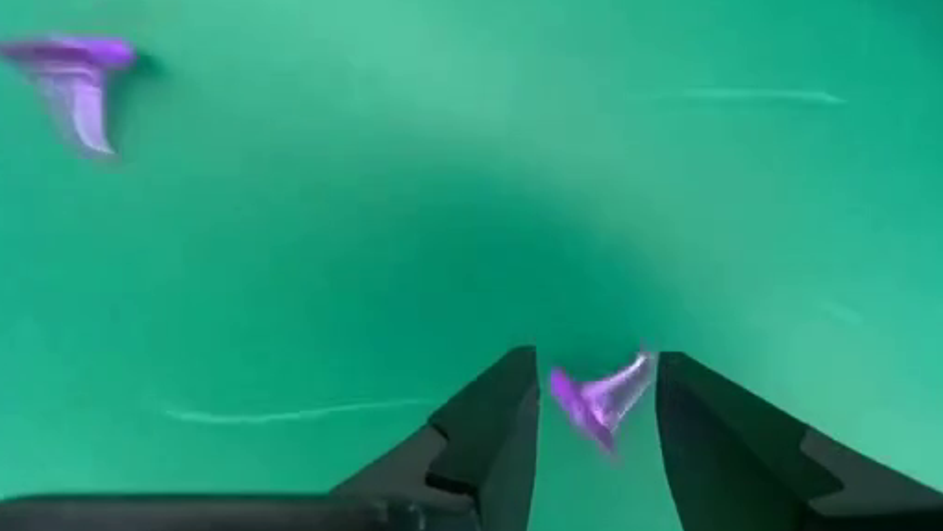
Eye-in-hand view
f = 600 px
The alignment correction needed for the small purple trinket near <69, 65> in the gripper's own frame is 9.7 cm left and 5.3 cm up.
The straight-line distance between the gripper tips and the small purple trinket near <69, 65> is 11.2 cm.
